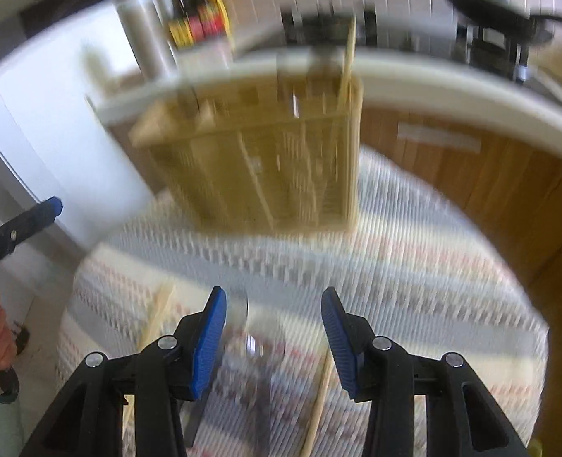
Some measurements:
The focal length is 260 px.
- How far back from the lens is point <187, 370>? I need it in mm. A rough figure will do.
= 64
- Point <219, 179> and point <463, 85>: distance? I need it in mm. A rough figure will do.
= 330
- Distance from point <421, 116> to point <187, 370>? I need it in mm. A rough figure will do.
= 388
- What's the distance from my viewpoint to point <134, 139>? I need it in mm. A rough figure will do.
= 182
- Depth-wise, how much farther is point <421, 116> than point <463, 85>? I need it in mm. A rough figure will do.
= 70
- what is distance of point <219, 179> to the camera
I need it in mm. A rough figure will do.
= 209
